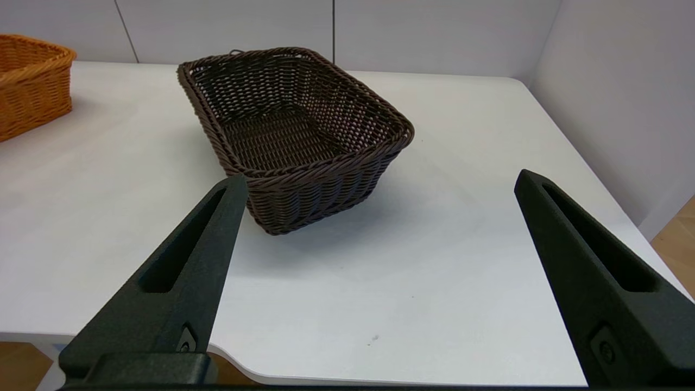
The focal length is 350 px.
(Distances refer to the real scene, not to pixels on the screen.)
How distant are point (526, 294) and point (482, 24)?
559 mm

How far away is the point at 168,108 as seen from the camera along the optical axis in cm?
59.6

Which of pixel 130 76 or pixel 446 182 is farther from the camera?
pixel 130 76

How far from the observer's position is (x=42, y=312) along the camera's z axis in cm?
29.4

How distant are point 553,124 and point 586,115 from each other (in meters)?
0.054

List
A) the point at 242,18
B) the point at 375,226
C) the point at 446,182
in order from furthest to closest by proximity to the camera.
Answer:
the point at 242,18 → the point at 446,182 → the point at 375,226

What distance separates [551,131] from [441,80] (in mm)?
246

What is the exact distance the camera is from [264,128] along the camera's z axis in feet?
1.749

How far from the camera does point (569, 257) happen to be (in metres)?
0.092

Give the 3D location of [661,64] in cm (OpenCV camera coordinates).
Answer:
(39.2, -16.6, 43.7)

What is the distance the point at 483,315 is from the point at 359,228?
148 millimetres

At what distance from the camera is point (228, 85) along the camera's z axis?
0.513 m

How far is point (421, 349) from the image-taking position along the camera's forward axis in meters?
0.274

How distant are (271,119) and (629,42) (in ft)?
1.728

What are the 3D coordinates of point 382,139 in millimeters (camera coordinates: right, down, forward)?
(41, -69, 413)

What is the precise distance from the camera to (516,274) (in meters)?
0.334

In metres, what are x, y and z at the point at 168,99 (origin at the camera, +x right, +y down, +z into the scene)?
(-0.320, -0.176, 0.623)

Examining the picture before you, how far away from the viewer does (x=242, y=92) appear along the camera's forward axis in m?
0.530

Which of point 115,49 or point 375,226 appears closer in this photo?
point 375,226

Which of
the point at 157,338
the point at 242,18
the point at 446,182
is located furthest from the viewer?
the point at 242,18

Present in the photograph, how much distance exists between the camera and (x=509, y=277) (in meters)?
0.331

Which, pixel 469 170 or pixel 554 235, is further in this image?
pixel 469 170

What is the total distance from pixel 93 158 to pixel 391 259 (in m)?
0.426
